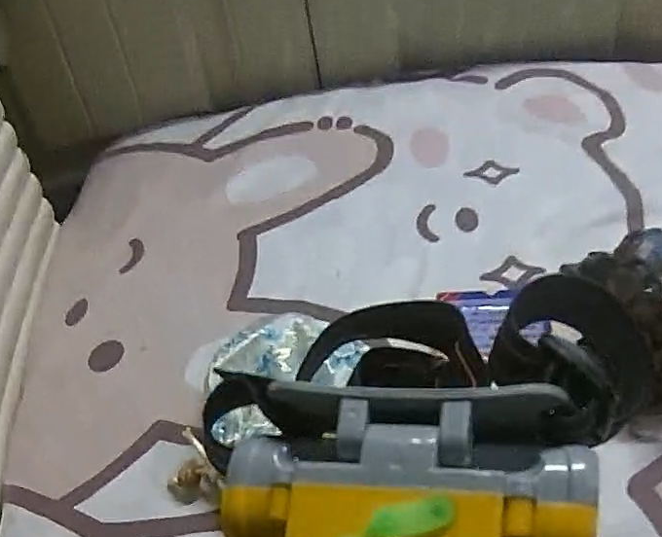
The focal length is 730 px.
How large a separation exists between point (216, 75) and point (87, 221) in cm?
15.7

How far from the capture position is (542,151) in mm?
482

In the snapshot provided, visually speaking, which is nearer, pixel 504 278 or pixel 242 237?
pixel 504 278

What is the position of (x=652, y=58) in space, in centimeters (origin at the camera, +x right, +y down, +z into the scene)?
(26.8, -19.5, 57.3)

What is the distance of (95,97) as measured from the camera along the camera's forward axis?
573 mm

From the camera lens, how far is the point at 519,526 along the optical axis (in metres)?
0.110

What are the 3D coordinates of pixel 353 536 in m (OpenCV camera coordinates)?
(0.003, 0.043, 0.112)

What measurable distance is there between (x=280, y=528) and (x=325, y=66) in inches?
19.77

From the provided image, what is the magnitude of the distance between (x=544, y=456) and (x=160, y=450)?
28.0 centimetres

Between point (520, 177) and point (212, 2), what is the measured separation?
0.878 feet

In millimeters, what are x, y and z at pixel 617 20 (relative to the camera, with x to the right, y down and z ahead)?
(228, -218, 552)

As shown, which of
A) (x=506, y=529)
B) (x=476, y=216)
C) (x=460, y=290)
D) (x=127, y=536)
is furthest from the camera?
(x=476, y=216)

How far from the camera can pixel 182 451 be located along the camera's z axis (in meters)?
0.358

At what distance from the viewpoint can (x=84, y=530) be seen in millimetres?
337

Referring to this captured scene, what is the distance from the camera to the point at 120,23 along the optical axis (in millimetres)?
532

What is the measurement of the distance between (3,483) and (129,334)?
116mm

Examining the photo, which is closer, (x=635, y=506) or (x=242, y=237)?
(x=635, y=506)

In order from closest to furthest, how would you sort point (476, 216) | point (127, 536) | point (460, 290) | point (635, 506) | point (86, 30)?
point (635, 506), point (127, 536), point (460, 290), point (476, 216), point (86, 30)

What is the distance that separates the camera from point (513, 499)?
0.112 m

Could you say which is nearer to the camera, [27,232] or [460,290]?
[460,290]

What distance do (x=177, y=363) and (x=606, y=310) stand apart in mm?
298

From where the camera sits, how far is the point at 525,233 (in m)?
0.423

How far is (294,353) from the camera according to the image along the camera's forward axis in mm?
363
